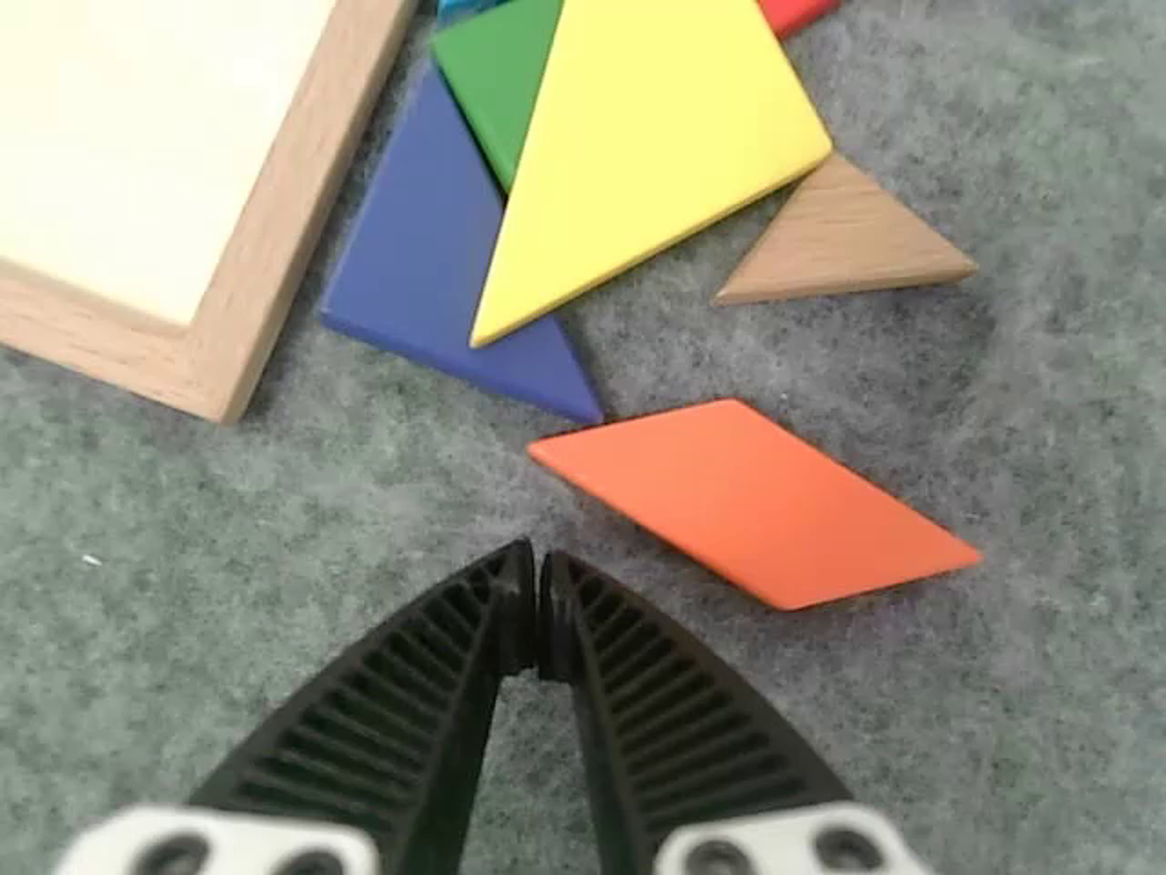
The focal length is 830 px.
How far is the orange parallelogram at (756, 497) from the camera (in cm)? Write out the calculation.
True size ≈ 2.5 cm
Edge pixels: (712, 569), (795, 436)
Size in the image = sqrt((795 - 712)^2 + (569 - 436)^2) = 157 px
Depth = focal length * true size / size in the image = 830 * 2.5 / 157 = 13.2 cm
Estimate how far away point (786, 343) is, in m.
0.141
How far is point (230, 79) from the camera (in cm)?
13.2
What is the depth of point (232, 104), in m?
0.132
